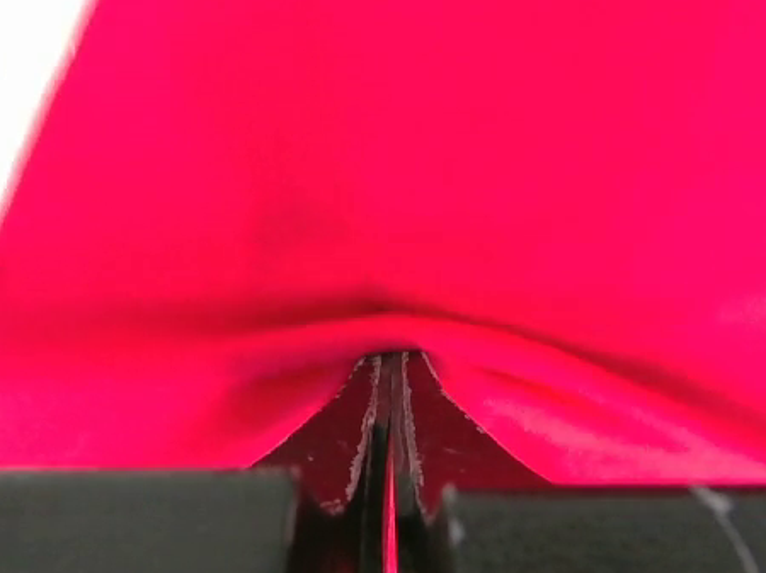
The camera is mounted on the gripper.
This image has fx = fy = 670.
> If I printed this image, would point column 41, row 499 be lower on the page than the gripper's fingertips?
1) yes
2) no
1
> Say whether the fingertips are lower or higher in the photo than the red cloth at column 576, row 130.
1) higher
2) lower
2
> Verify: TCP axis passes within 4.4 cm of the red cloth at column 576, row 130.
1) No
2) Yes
1
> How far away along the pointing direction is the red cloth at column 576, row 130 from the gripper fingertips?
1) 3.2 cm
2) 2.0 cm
2
